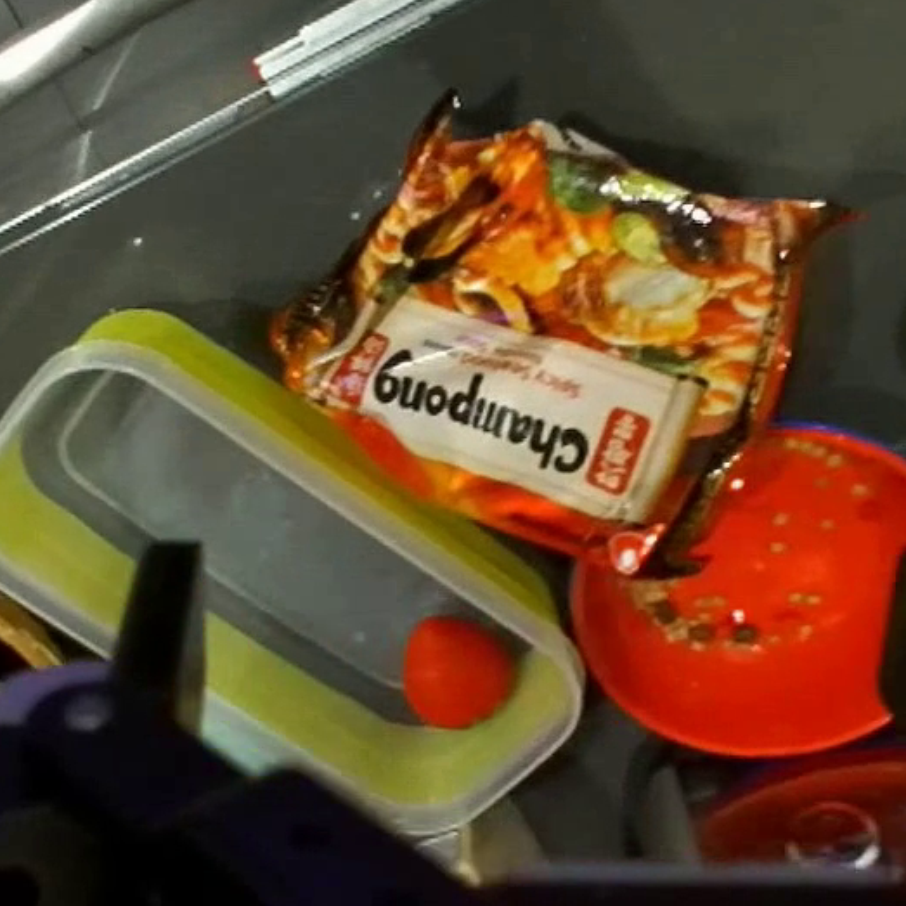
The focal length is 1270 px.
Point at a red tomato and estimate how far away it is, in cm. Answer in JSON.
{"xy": [456, 673], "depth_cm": 50.5}
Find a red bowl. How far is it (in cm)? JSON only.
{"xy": [809, 612], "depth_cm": 49.3}
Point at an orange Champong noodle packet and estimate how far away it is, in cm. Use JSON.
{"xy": [555, 335], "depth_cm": 41.0}
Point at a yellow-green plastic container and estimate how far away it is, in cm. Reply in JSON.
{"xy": [264, 527], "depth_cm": 52.8}
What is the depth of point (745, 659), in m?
0.493
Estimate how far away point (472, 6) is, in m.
0.427
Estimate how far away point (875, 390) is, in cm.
47.7
